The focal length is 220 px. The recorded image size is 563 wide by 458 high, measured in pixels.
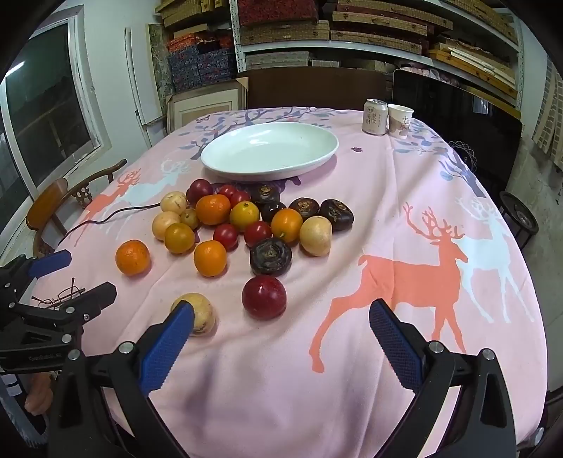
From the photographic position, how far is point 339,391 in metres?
0.13

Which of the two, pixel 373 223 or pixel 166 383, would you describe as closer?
pixel 166 383

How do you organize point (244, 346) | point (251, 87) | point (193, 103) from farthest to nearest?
point (193, 103), point (251, 87), point (244, 346)

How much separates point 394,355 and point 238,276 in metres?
0.17

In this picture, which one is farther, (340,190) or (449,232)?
(340,190)

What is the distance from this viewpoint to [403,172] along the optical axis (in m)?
0.34

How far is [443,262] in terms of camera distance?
0.684 ft

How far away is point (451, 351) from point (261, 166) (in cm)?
38.2

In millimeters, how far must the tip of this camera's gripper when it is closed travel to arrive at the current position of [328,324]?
64

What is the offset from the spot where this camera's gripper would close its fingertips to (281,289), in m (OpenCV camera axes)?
(-0.002, 0.004, 0.050)

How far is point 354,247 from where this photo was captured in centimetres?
23.0

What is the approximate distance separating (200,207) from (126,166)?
135.6cm

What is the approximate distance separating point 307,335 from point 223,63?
1.61m

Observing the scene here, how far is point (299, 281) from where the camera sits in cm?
21.2

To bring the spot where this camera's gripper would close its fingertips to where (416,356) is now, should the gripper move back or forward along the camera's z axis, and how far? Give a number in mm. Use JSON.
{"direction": "back", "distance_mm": 69}

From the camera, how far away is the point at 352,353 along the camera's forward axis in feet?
0.51

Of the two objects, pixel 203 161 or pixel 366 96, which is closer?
pixel 203 161

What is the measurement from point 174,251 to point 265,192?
14.0 cm

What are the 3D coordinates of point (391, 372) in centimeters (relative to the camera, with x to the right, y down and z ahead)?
(8.9, 10.9, 13.8)

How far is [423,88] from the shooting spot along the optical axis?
0.74m

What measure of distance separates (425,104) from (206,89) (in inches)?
53.05

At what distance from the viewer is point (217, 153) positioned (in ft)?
1.31

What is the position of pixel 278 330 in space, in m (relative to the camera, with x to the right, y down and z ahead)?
(-0.003, 0.073, 0.167)

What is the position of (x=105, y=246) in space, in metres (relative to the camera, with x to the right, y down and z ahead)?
(-0.290, 0.008, 0.267)

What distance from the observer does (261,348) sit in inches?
6.12

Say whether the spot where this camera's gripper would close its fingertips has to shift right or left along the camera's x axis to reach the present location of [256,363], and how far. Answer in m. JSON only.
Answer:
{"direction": "left", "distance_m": 0.022}

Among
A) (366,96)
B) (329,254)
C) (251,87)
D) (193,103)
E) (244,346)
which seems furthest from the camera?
(193,103)
